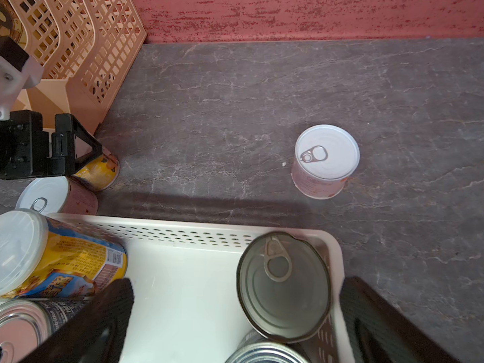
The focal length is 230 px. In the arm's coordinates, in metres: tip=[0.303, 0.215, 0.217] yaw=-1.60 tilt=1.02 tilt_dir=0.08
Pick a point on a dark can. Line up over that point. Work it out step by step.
Dark can: pixel (283, 287)
Spot straight below the gripper: (254, 301)
Gap right in the picture ~ 0.023 m
Gap up in the picture ~ 0.010 m
Picture right, in the arm's axes = (cos(yaw), sin(yaw)) = (cos(-1.60), sin(-1.60)) = (-0.029, -1.000)
Picture up, in the arm's axes = (-sin(yaw), cos(yaw)) = (1.000, -0.029)
Move = gap right * picture right + gap up * picture up = 0.023 * (-0.029, -1.000) + 0.010 * (1.000, -0.029) = (0.009, -0.023) m
Target = tip + move = (0.303, 0.215) + (0.009, -0.023) = (0.312, 0.192) m
Length of the move = sqrt(0.009**2 + (-0.023)**2) = 0.025 m
Lined up before the move (within 0.02 m)? 0.025 >= 0.02, so no
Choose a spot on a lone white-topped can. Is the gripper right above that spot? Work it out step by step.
Lone white-topped can: pixel (325, 157)
Spot straight below the gripper: (254, 301)
Gap right in the picture ~ 0.088 m
Gap up in the picture ~ 0.146 m
Picture right, in the arm's axes = (cos(yaw), sin(yaw)) = (cos(-1.60), sin(-1.60)) = (-0.029, -1.000)
Picture up, in the arm's axes = (-sin(yaw), cos(yaw)) = (1.000, -0.029)
Move = gap right * picture right + gap up * picture up = 0.088 * (-0.029, -1.000) + 0.146 * (1.000, -0.029) = (0.143, -0.092) m
Target = tip + move = (0.303, 0.215) + (0.143, -0.092) = (0.446, 0.123) m
Length of the move = sqrt(0.143**2 + (-0.092)**2) = 0.170 m
Lined up (within 0.02 m)? 0.170 >= 0.02, so no
